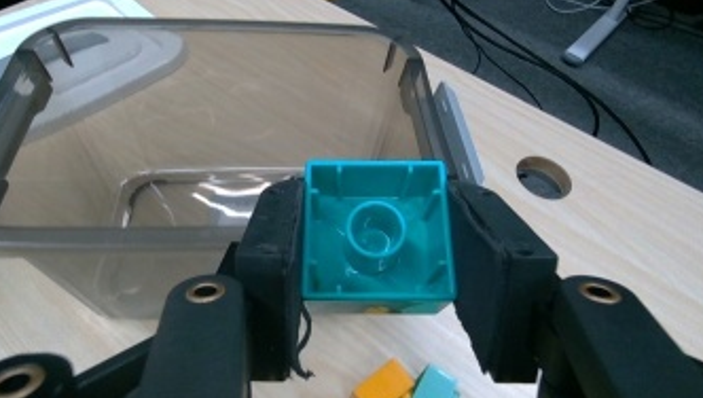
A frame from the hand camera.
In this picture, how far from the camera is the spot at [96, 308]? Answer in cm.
Estimated at 27.4 cm.

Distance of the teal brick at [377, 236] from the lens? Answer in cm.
It's roughly 9.8 cm from the lens.

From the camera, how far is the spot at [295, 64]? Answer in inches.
Close to 12.2 in.

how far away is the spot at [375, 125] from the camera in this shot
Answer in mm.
338 mm, roughly.

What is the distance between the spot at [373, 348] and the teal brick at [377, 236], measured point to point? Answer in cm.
About 22.8 cm, straight-line.

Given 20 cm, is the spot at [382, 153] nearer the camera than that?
No.

